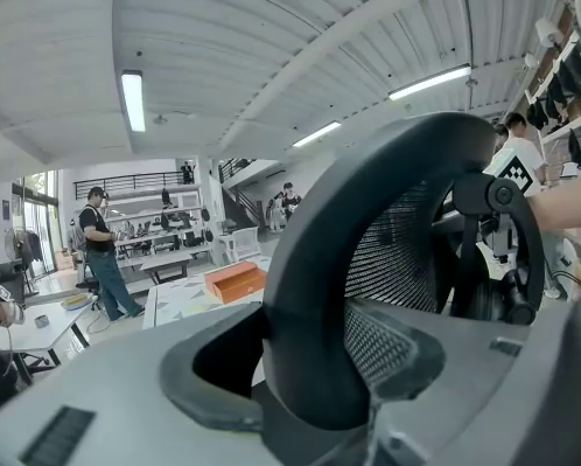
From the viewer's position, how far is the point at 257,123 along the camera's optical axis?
2811 millimetres

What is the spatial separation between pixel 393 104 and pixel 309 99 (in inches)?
70.50

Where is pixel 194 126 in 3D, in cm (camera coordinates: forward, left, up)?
(270.1, 182.9, 192.8)

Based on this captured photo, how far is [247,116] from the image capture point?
2.478 m

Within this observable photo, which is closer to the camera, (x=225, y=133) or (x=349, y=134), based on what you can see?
(x=225, y=133)

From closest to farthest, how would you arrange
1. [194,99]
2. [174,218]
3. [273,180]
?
[194,99], [174,218], [273,180]

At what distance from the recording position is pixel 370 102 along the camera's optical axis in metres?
2.598

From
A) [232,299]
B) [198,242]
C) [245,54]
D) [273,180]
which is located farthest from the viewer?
[273,180]

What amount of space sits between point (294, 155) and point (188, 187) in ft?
9.793

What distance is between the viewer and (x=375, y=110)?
2.878m

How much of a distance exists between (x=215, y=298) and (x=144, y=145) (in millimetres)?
3972

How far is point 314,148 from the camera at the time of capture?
15.391 ft

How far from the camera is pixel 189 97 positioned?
186.6 cm

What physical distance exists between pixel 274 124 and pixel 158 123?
2.201 meters

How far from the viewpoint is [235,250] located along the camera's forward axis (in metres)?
2.921

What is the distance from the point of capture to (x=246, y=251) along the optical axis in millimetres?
3038

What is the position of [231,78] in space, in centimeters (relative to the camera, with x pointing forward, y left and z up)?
(169.8, 78.8, 194.5)

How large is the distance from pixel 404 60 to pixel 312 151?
3.442 meters

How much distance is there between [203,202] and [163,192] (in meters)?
0.963

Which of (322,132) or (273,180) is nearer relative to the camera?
(322,132)

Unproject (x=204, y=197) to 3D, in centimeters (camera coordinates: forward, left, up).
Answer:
(367.0, 192.0, 74.7)

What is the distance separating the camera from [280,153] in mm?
4610

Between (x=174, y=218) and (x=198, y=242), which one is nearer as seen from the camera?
(x=174, y=218)
